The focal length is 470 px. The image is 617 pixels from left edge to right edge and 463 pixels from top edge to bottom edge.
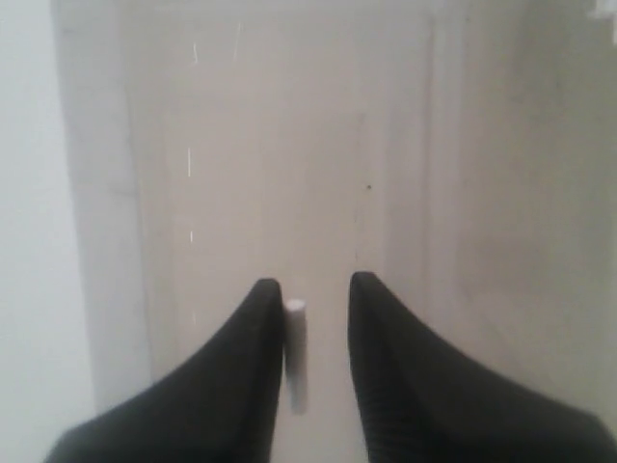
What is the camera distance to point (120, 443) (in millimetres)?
53

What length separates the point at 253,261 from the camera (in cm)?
11.7

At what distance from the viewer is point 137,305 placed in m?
0.12

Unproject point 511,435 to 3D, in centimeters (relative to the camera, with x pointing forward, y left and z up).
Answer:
(5.2, -2.2, -2.4)

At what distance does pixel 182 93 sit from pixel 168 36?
1.3cm

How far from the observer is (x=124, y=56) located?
0.359ft

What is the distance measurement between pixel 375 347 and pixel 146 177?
6.6cm

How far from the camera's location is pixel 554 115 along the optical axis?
0.11 m

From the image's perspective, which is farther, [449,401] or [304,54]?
[304,54]

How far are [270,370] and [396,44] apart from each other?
7.8 cm

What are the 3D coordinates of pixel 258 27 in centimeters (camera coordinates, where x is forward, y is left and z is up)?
(11.0, 1.1, 4.2)

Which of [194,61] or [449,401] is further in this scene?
[194,61]

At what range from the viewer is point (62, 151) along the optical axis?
0.388 feet

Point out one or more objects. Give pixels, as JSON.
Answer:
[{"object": "small white handle", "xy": [296, 348]}]

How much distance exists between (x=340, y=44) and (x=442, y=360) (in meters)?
0.07

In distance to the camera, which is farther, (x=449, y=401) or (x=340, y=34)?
(x=340, y=34)

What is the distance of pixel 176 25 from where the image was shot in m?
0.11

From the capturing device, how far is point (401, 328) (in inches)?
3.56
